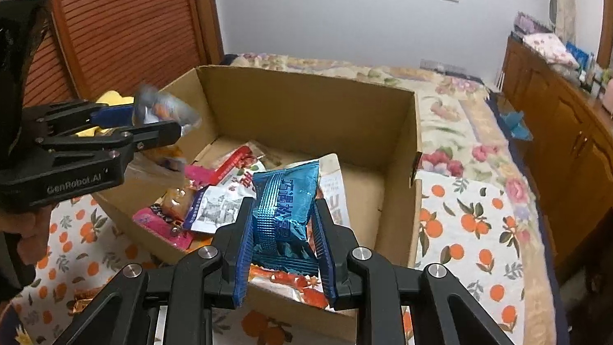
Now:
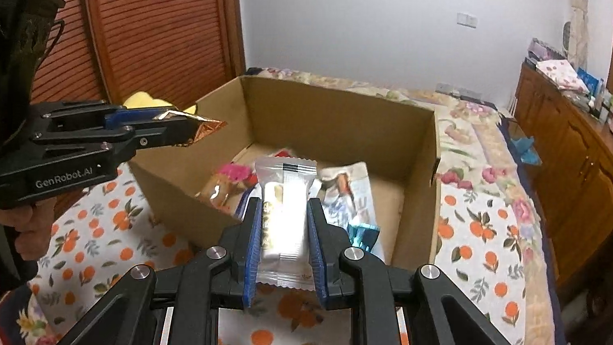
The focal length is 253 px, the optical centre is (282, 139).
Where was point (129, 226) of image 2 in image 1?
[95, 238]
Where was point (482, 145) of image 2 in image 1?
[471, 122]
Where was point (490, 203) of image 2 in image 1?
[483, 192]
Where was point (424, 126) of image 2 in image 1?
[403, 111]
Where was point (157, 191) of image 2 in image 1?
[105, 205]
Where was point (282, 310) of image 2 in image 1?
[246, 327]
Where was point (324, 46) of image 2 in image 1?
[302, 28]
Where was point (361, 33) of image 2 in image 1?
[340, 12]
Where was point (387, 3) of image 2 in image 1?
out of view
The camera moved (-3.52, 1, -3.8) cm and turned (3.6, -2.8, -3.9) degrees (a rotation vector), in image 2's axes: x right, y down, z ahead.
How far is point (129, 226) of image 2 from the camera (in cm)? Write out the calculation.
In image 1: (95, 238)
Lens distortion: too large to triangulate
Estimated depth ≈ 30.0 cm
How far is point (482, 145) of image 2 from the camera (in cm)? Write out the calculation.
In image 1: (471, 122)
Lens distortion: too large to triangulate
Estimated depth ≈ 83.2 cm
